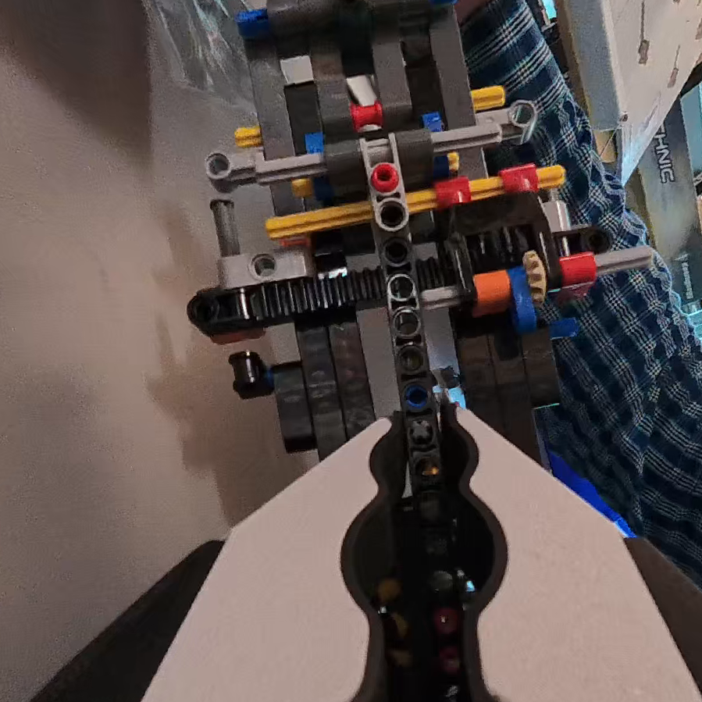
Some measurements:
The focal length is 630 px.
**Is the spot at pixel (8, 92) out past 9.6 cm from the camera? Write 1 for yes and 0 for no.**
1

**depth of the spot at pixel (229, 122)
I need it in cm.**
Close to 28.9 cm.

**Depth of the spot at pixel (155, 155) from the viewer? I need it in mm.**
I'd say 227 mm.

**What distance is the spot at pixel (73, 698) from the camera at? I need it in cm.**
It's about 6.8 cm away.

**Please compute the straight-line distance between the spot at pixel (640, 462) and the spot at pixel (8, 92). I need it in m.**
Around 0.376 m, point to point.

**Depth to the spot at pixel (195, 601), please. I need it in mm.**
About 81 mm from the camera.

